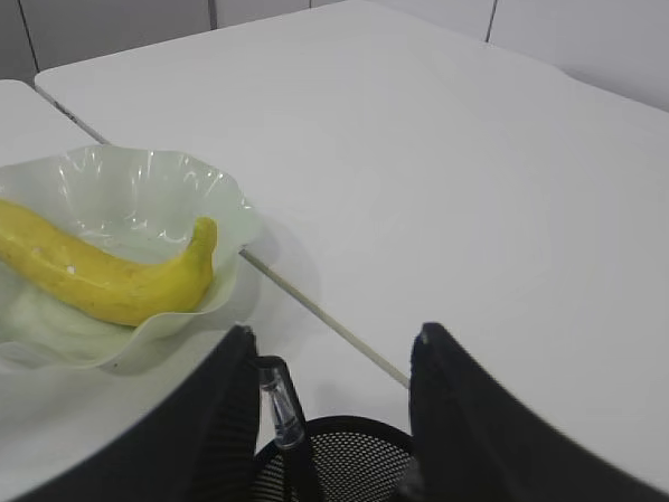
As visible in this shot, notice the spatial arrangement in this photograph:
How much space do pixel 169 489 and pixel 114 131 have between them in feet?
1.900

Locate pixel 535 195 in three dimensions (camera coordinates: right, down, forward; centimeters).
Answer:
(19.6, -5.5, 53.4)

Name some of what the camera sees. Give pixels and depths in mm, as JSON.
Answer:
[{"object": "holder", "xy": [351, 464], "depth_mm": 224}]

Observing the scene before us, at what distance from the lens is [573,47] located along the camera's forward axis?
30.55 inches

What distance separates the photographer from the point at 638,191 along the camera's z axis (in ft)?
1.793

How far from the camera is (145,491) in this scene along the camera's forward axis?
0.211 feet

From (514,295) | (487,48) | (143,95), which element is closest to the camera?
(514,295)

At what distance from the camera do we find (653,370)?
0.376 m

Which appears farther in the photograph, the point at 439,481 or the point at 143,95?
the point at 143,95

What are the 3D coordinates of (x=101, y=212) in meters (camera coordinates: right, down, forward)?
(-0.187, -0.031, 0.443)

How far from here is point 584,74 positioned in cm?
78.1

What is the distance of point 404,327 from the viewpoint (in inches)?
15.48

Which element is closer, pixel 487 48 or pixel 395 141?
pixel 395 141

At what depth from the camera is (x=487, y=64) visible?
0.793 metres

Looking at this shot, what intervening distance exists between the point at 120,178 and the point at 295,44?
461mm

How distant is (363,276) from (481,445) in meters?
0.357

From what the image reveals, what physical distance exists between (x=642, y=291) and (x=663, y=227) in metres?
0.103

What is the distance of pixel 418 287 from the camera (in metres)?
0.425
